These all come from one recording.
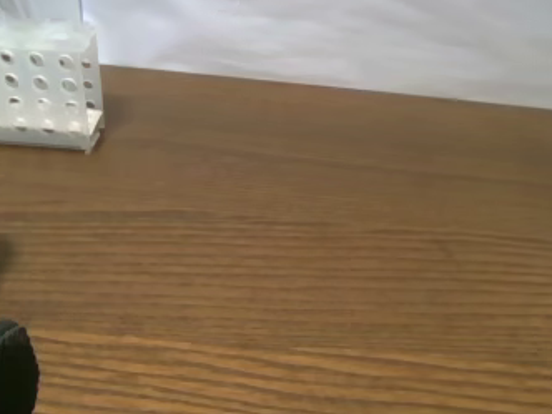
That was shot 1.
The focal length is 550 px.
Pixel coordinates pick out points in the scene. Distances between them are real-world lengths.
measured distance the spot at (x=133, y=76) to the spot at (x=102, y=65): 0.047 m.
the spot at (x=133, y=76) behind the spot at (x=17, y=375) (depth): 0.498 m.
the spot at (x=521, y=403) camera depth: 0.295 m.
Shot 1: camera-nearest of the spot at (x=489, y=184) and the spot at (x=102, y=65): The spot at (x=489, y=184).
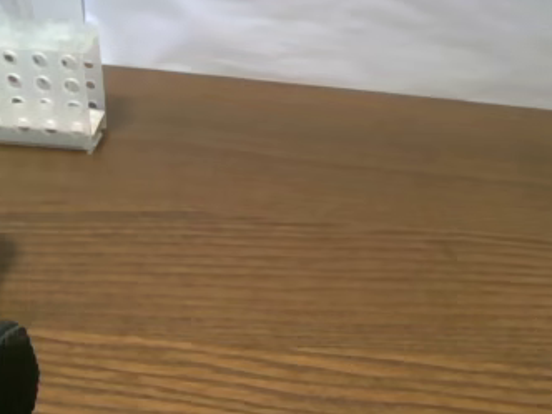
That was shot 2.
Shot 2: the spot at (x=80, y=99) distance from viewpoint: 0.441 m.
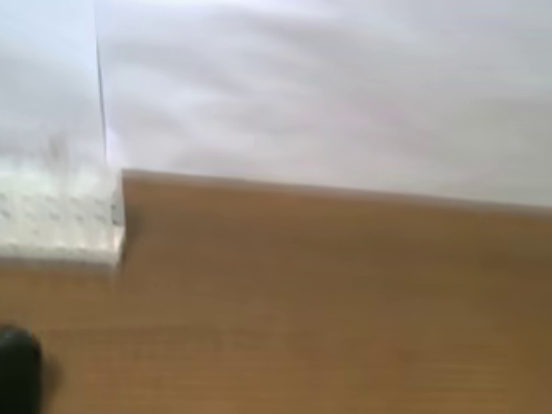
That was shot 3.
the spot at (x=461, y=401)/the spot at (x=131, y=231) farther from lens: The spot at (x=131, y=231).
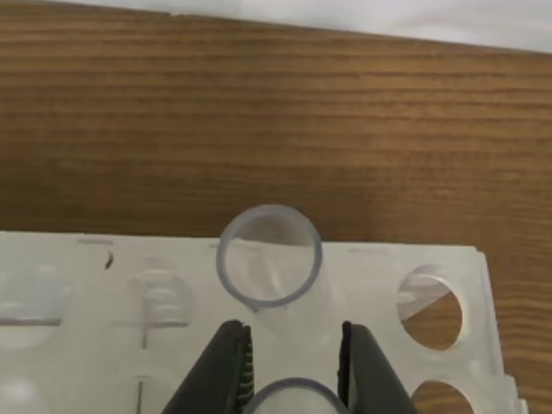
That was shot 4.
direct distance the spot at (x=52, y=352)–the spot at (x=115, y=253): 0.023 m.
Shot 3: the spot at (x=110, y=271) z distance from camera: 0.557 m.
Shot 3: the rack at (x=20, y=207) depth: 0.528 m.
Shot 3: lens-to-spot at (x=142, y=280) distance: 0.550 m.
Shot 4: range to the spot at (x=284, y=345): 0.111 m.
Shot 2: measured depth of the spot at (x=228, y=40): 0.597 m.
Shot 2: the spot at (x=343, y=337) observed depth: 0.324 m.
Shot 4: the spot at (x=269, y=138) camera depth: 0.238 m.
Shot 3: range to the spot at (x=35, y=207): 0.527 m.
